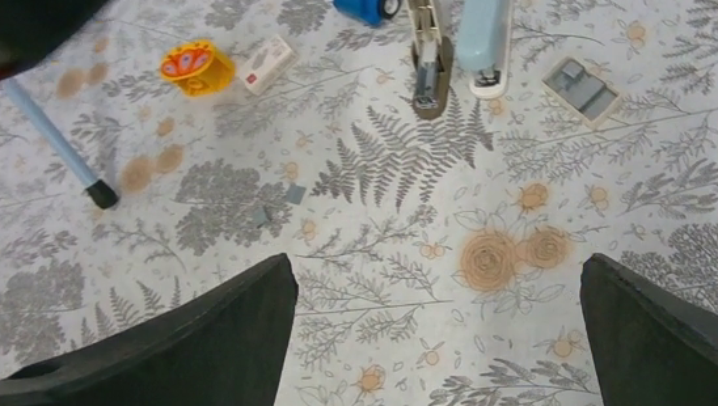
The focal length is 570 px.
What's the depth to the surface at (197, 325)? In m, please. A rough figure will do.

Roughly 0.10 m from the viewpoint.

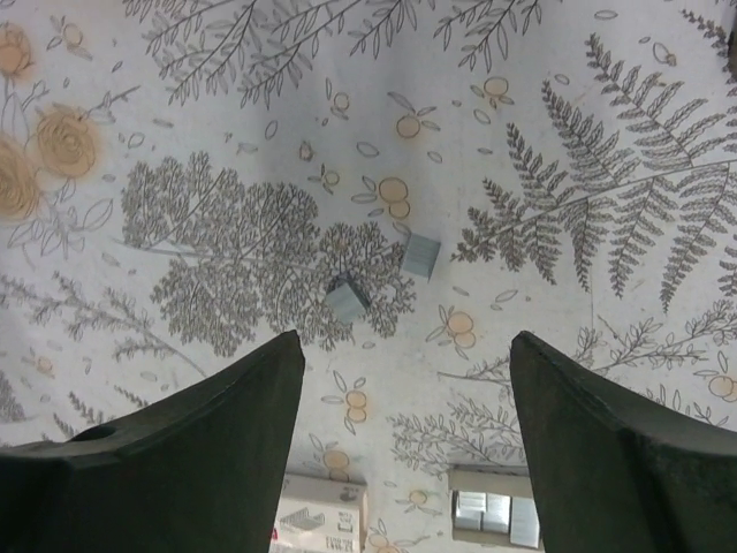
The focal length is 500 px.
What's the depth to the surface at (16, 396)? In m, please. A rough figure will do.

Roughly 0.28 m from the viewpoint.

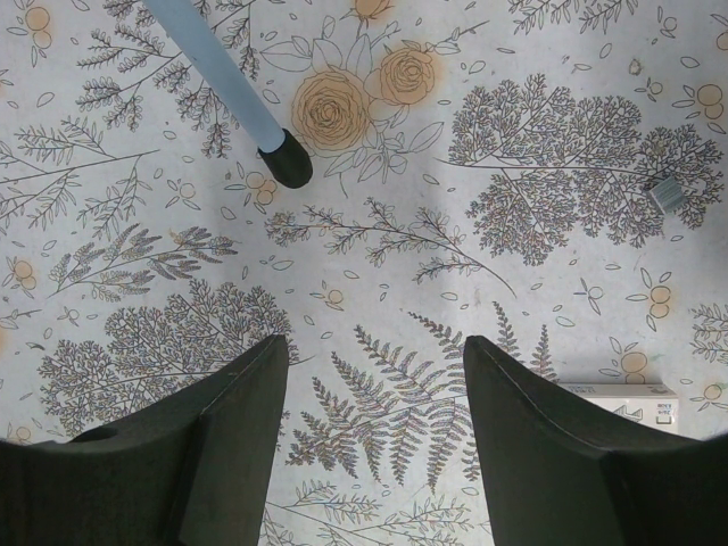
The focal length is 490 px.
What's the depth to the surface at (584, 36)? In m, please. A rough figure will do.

Roughly 0.22 m from the viewpoint.

